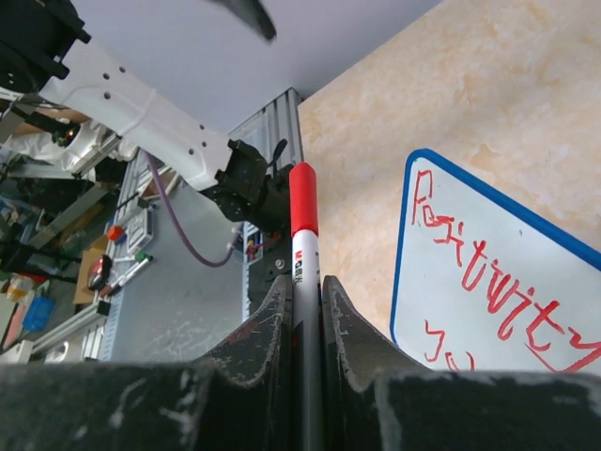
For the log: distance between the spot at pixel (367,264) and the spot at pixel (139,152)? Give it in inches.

35.4

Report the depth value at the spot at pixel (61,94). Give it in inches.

15.7

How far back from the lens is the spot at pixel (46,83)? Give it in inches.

15.3

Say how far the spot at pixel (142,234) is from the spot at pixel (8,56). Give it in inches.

21.8

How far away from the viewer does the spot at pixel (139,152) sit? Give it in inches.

45.9

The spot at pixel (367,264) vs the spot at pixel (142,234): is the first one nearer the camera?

yes

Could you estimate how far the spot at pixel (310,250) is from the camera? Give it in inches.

5.9

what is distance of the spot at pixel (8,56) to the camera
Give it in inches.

14.2

